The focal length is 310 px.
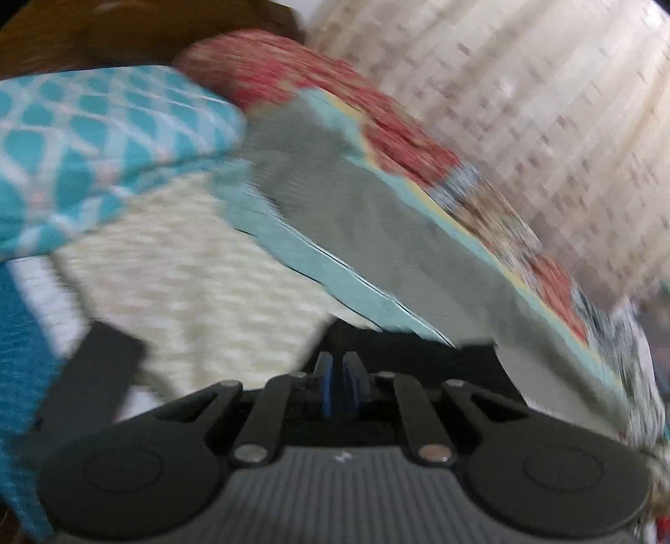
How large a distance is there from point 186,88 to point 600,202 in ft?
5.227

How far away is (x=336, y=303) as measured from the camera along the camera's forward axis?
1.376ft

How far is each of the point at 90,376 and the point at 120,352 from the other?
37mm

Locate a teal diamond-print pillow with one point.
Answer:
(92, 151)

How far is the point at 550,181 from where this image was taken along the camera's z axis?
109.0 cm

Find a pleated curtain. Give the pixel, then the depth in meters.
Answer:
(524, 126), 0.999 meters

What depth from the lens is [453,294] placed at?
24.01 inches

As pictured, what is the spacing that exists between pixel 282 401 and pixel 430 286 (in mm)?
541

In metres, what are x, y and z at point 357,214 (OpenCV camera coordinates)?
(0.029, -0.142, 0.586)

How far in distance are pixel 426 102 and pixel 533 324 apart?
96.3cm

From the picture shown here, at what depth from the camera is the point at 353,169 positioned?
60.6 cm

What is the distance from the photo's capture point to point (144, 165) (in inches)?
12.61

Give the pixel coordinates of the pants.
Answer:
[419,347]

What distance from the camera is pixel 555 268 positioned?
3.467 ft

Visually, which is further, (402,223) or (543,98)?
(543,98)

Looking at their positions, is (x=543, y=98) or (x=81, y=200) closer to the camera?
(x=81, y=200)

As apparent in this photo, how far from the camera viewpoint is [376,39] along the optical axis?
986mm

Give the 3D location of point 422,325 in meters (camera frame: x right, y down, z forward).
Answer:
(0.128, 0.059, 0.490)

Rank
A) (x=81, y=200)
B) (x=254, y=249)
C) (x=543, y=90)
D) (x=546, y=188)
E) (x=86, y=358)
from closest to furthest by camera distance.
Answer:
(x=86, y=358)
(x=81, y=200)
(x=254, y=249)
(x=543, y=90)
(x=546, y=188)

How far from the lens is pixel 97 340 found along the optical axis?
0.197 m
